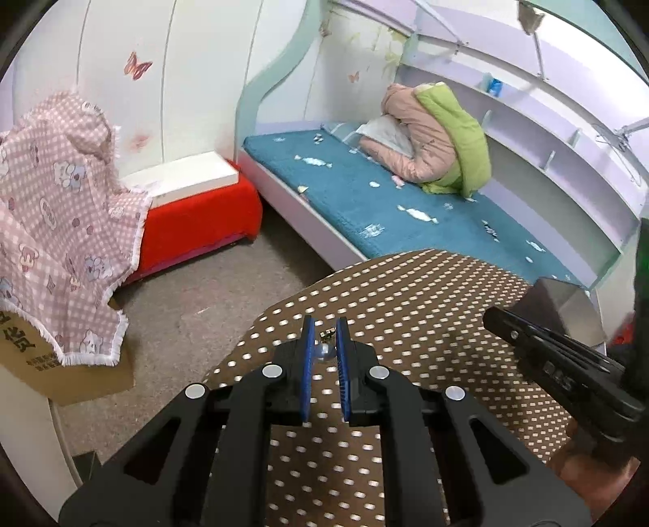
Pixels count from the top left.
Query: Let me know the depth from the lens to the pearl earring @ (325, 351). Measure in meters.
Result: 0.119 m
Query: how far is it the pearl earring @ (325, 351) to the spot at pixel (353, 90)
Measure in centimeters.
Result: 165.6 cm
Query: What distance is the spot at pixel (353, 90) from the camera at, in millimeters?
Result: 1311 mm
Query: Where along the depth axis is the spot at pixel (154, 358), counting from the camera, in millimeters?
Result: 710 mm
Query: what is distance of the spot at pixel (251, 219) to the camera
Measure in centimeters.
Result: 109.4 cm
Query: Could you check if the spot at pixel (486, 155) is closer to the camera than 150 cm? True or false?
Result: True
